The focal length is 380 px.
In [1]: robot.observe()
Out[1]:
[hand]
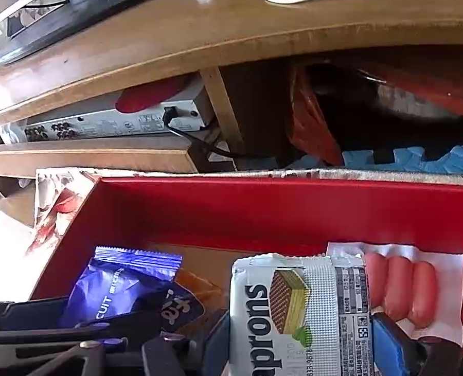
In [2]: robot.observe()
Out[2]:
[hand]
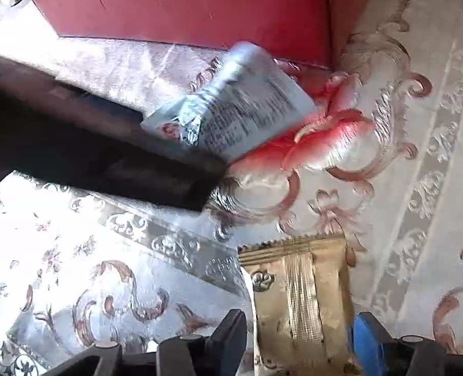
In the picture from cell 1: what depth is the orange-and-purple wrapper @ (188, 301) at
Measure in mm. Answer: It's 234 mm away.
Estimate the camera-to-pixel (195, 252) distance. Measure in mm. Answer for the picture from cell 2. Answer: Its depth is about 197 mm.
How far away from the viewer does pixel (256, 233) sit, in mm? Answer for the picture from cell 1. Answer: Around 268 mm.
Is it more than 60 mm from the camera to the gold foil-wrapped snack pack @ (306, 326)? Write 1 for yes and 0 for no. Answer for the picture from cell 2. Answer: 1
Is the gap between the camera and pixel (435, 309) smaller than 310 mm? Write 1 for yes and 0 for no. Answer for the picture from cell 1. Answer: 1
